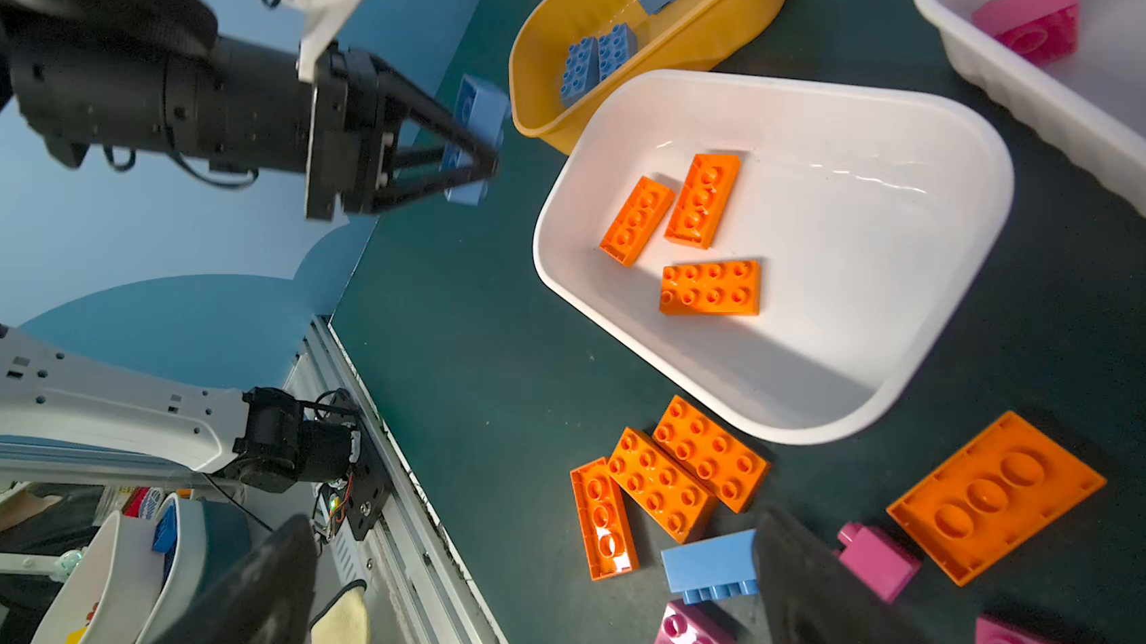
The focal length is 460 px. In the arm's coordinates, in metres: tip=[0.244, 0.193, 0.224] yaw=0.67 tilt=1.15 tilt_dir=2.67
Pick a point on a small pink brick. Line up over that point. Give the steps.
Small pink brick: pixel (871, 554)
Going straight down, the gripper lands at: (803, 541)
Offset right in the picture ≈ 0.032 m
Offset up in the picture ≈ -0.005 m
Picture right, in the arm's axes = (cos(yaw), sin(yaw)) = (cos(0.67), sin(0.67)) = (0.784, 0.621)
Picture up, in the arm's axes = (-sin(yaw), cos(yaw)) = (-0.621, 0.784)
Move = offset right × picture right + offset up × picture up = 0.032 × (0.784, 0.621) + (-0.005) × (-0.621, 0.784) = (0.028, 0.016) m
Target = tip + move = (0.244, 0.193) + (0.028, 0.016) = (0.272, 0.209) m
Length of the move = √(0.028² + 0.016²) = 0.032 m
Lined up before moving (within 0.02 m)? 0.032 ≥ 0.02, so no
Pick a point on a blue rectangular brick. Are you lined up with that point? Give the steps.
Blue rectangular brick: pixel (708, 569)
Going straight down, the gripper lands at: (803, 541)
Offset right in the picture ≈ -0.041 m
Offset up in the picture ≈ -0.011 m
Picture right, in the arm's axes = (cos(yaw), sin(yaw)) = (cos(0.67), sin(0.67)) = (0.784, 0.621)
Picture up, in the arm's axes = (-sin(yaw), cos(yaw)) = (-0.621, 0.784)
Move = offset right × picture right + offset up × picture up = -0.041 × (0.784, 0.621) + (-0.011) × (-0.621, 0.784) = (-0.025, -0.034) m
Target = tip + move = (0.244, 0.193) + (-0.025, -0.034) = (0.219, 0.159) m
Length of the move = √((-0.025)² + (-0.034)²) = 0.042 m
Lined up (within 0.02 m)? 0.042 ≥ 0.02, so no
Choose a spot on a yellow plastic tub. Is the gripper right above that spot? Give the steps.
Yellow plastic tub: pixel (727, 9)
Going straight down, the gripper lands at: (803, 541)
Offset right in the picture ≈ 0.049 m (as if seen from straight overhead; perspective puts the point's pixel left of the landing spot)
Offset up in the picture ≈ 0.307 m
Picture right, in the arm's axes = (cos(yaw), sin(yaw)) = (cos(0.67), sin(0.67)) = (0.784, 0.621)
Picture up, in the arm's axes = (-sin(yaw), cos(yaw)) = (-0.621, 0.784)
Move = offset right × picture right + offset up × picture up = 0.049 × (0.784, 0.621) + 0.307 × (-0.621, 0.784) = (-0.152, 0.271) m
Target = tip + move = (0.244, 0.193) + (-0.152, 0.271) = (0.092, 0.464) m
Length of the move = √((-0.152)² + 0.271²) = 0.311 m
Lined up (within 0.02 m)? 0.311 ≥ 0.02, so no
